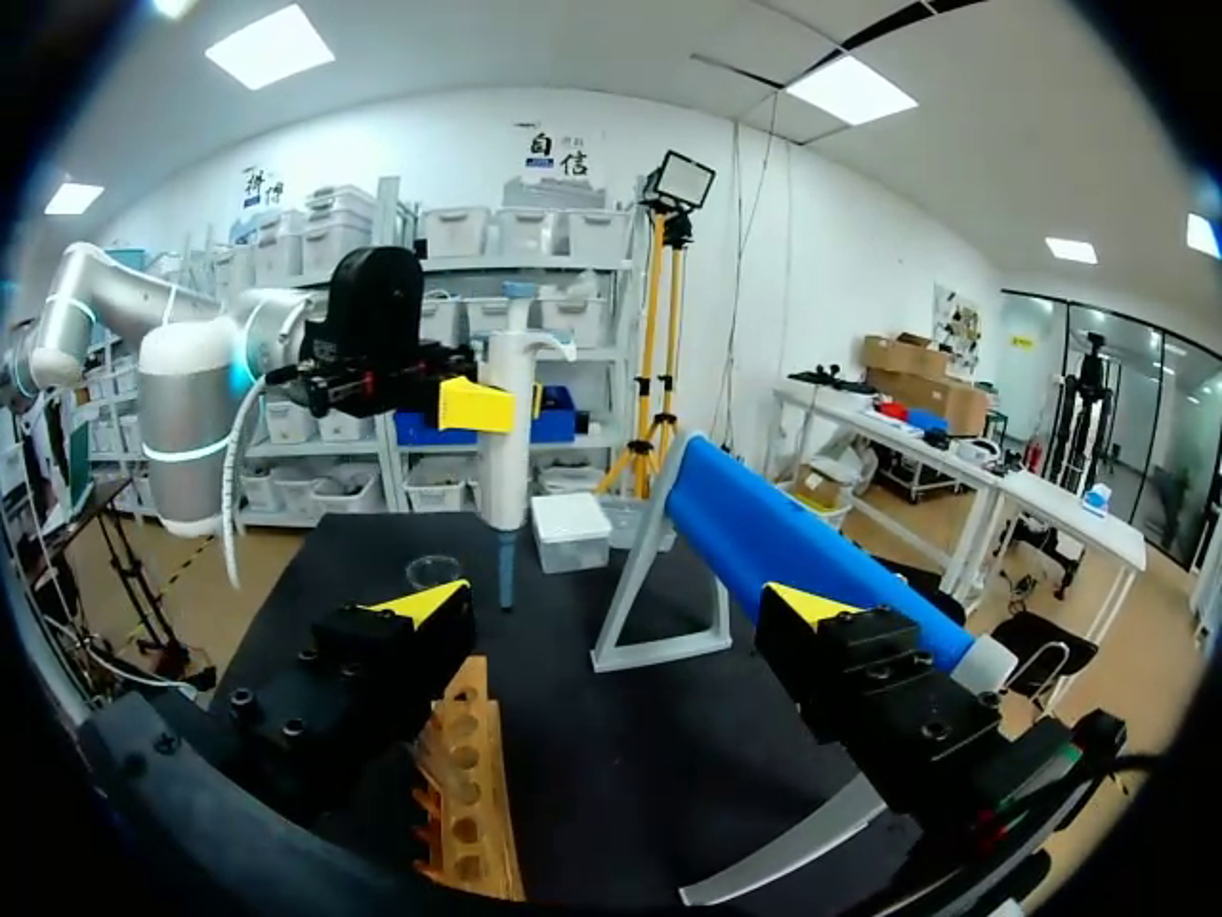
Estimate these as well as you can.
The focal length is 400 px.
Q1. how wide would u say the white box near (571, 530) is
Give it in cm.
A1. Close to 11.2 cm.

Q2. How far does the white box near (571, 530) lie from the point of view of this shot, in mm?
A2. The depth is 562 mm.

